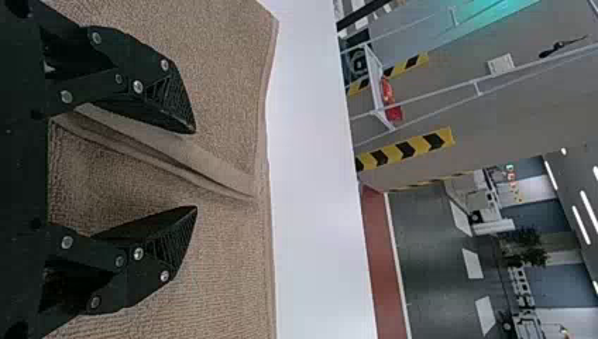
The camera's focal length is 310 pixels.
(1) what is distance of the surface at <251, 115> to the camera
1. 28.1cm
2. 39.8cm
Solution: 1
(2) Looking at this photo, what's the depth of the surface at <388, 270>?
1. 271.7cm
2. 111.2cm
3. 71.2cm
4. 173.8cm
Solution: 1
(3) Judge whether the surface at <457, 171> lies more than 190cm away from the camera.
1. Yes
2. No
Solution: 1
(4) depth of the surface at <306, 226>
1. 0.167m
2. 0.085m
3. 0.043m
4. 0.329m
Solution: 4
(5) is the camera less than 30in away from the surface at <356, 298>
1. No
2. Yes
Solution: 2
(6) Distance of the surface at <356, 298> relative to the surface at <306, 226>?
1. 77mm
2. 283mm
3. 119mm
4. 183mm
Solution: 3
